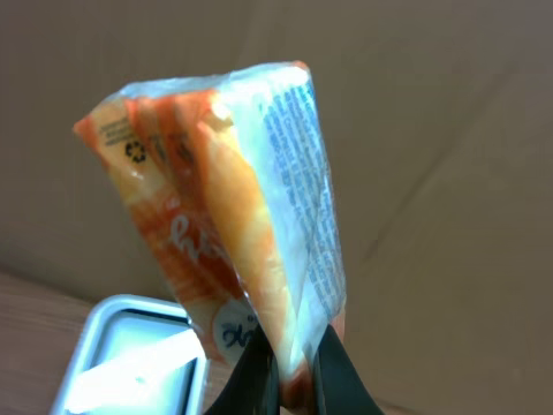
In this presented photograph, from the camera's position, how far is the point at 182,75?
237 mm

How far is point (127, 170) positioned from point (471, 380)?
408mm

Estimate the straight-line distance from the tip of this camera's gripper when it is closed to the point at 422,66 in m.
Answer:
0.176

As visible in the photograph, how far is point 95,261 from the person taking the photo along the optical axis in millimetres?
358

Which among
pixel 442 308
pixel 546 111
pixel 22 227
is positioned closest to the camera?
pixel 546 111

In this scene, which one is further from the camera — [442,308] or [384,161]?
[442,308]

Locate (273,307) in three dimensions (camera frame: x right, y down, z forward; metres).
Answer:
(0.000, 0.019, 0.072)

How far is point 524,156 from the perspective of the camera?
222 millimetres

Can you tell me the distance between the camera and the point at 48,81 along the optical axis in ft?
0.852

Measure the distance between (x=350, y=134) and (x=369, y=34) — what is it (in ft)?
0.198

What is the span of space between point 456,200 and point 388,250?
65 mm

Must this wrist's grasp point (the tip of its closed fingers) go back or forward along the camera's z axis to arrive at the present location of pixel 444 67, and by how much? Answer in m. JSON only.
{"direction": "forward", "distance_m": 0.108}

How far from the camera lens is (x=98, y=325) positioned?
0.270 metres

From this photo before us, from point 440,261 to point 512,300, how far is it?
0.074 meters

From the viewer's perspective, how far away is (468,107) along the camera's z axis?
212 millimetres

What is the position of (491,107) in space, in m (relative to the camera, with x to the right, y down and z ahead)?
(0.126, -0.058, 0.210)

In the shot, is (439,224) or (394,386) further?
(394,386)

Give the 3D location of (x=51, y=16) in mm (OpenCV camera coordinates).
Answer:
(-136, -116, 234)

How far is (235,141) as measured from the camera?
0.062 meters

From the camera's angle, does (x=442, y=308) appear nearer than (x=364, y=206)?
No

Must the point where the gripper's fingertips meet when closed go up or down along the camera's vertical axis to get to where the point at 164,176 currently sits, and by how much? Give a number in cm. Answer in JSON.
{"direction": "up", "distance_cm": 4.0}

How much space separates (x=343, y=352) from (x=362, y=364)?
0.340m

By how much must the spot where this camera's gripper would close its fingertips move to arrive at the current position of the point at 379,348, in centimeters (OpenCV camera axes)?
(9.5, 10.3, 26.4)

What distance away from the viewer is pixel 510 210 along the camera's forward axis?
0.246 m

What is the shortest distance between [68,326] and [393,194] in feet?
1.013

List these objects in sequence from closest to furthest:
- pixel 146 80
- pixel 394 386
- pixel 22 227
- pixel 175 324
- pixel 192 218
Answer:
pixel 192 218 → pixel 146 80 → pixel 175 324 → pixel 22 227 → pixel 394 386

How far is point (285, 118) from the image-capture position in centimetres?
7.4
